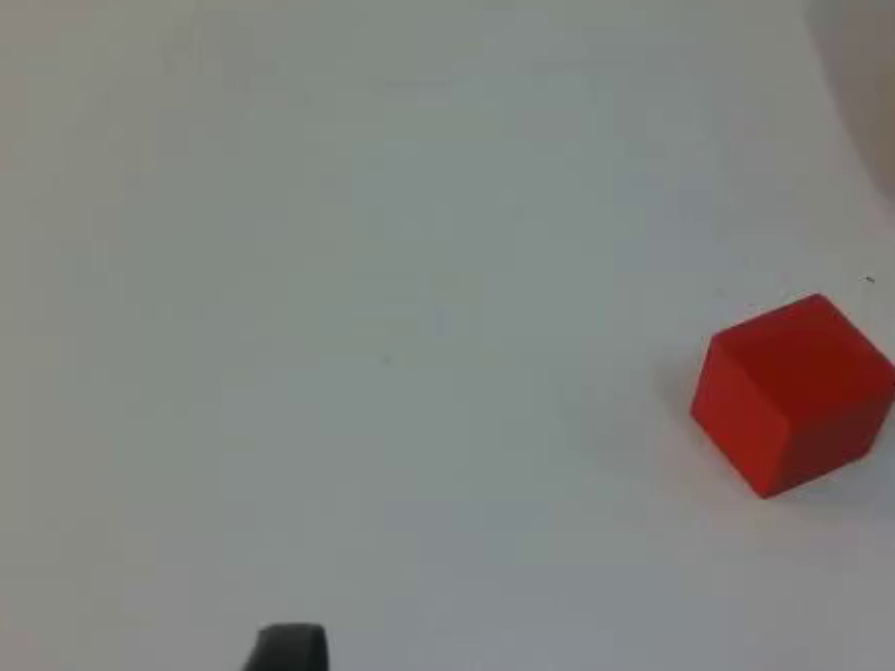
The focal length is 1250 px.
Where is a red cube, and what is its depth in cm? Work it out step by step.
Position in the image: (794, 398)
Edges: (723, 449), (863, 334)
Size in the image = √((863 - 723)² + (449 - 334)²) = 181 px
Physical size ≈ 6.5 cm
Depth = focal length × physical size / size in the image = 1250 × 6.5 / 181 = 44.9 cm
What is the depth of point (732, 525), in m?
0.46
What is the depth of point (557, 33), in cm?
66.3
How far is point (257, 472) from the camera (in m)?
0.48
